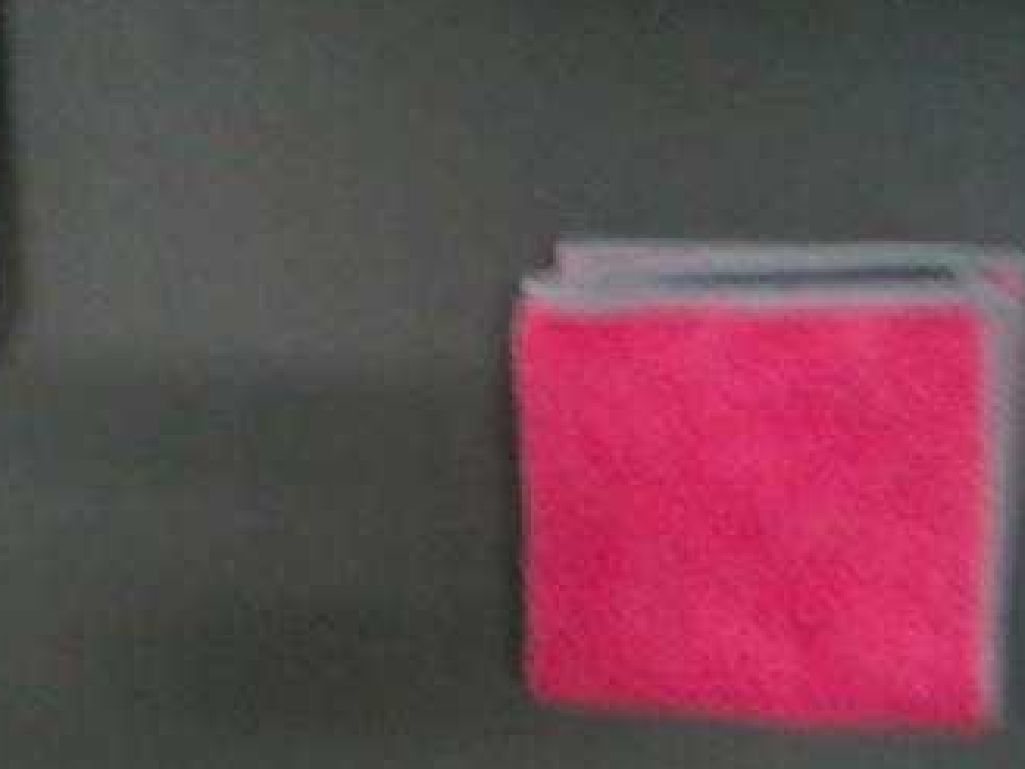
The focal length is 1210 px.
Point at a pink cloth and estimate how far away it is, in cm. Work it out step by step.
Location: (760, 504)
Endpoints: (519, 476), (1016, 489)
Span in the image = sqrt((1016 - 519)^2 + (489 - 476)^2) = 497 px
True span ≈ 12.4 cm
Depth = focal length * true span / span in the image = 1210 * 12.4 / 497 = 30.2 cm
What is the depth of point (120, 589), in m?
0.374
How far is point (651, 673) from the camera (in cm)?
32.5
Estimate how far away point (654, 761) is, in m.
0.343
